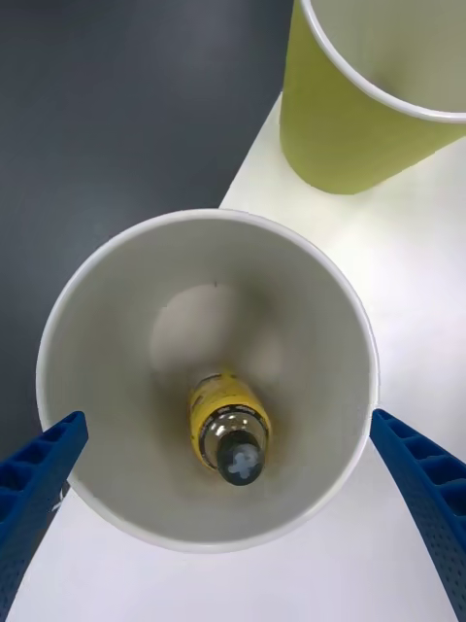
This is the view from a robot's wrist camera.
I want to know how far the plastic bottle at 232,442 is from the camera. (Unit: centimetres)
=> About 26.0 cm.
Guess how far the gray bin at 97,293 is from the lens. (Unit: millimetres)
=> About 265 mm.
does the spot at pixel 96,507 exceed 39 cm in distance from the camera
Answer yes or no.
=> No.
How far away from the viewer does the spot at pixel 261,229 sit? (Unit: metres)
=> About 0.237 m.
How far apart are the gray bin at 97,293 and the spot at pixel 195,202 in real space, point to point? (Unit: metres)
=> About 0.236 m.
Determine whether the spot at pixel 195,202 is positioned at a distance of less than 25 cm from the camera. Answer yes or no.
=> No.
